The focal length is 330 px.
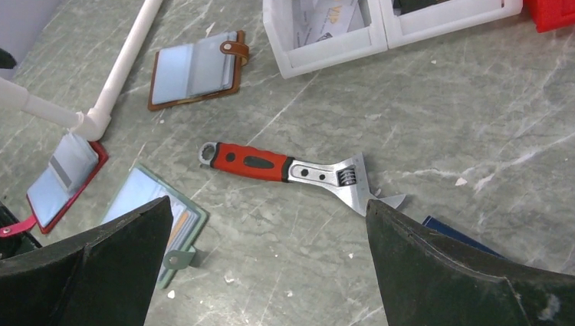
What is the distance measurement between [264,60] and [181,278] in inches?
11.71

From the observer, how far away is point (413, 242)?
9.7 centimetres

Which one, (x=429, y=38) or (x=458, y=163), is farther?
(x=429, y=38)

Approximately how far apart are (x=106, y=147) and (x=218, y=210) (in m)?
0.252

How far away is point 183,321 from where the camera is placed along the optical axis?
1.210 ft

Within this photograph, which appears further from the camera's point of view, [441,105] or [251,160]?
[251,160]

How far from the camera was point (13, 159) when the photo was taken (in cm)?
61.8

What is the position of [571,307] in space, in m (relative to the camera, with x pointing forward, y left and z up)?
(0.048, -0.040, -0.021)

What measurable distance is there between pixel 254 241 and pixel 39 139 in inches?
19.88

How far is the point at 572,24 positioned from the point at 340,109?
0.751 ft

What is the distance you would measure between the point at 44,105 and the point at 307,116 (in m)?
0.357

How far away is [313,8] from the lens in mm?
433

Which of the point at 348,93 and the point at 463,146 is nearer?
the point at 463,146

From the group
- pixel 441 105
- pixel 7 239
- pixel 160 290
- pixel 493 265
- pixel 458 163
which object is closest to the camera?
pixel 493 265

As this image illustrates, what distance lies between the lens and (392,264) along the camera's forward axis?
0.114m

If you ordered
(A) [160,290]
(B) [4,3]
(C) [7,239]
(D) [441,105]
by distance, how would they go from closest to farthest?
(D) [441,105] → (A) [160,290] → (C) [7,239] → (B) [4,3]

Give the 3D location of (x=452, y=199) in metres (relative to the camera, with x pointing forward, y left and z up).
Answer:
(0.307, -0.151, -0.034)

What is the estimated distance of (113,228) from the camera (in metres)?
0.103

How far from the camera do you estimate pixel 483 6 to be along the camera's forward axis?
318 mm

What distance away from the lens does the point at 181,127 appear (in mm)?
470

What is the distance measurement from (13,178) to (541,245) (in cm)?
78.4

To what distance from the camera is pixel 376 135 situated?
35.5cm

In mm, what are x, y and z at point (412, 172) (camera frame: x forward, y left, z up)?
(328, -122, -10)
